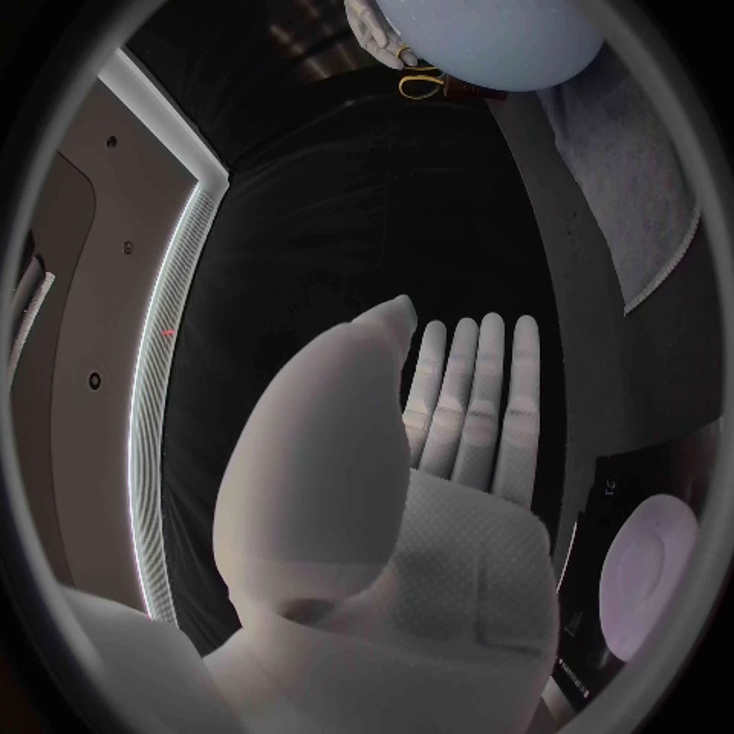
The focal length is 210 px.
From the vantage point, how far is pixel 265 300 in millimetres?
715

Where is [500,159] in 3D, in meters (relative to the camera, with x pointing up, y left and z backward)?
(0.646, -0.508, -0.557)

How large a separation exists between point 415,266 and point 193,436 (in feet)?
3.492

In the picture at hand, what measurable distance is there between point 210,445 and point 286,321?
534mm

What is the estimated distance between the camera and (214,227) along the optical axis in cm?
98.8

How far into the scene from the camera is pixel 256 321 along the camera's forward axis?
0.710 metres

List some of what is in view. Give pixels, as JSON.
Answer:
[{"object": "grey panel", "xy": [77, 276]}, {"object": "bright white light strip", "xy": [162, 321]}]

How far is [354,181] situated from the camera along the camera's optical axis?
2.323 ft

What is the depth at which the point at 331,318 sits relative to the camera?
615mm

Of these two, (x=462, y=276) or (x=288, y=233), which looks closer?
(x=462, y=276)

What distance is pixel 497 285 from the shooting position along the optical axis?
0.499m

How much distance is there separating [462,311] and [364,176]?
0.584 metres

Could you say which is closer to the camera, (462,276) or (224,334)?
(462,276)

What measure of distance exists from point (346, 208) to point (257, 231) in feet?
1.529

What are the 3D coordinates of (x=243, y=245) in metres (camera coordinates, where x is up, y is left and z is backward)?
(0.475, 0.611, -0.838)

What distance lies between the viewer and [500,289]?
494mm

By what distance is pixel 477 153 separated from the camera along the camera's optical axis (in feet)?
1.924
